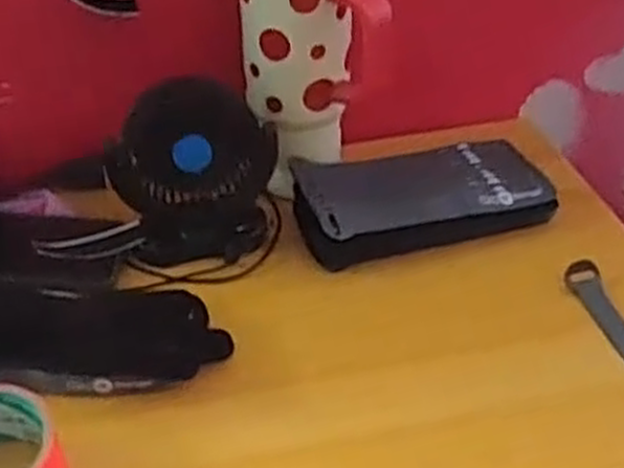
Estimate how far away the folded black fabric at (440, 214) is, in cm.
66.6
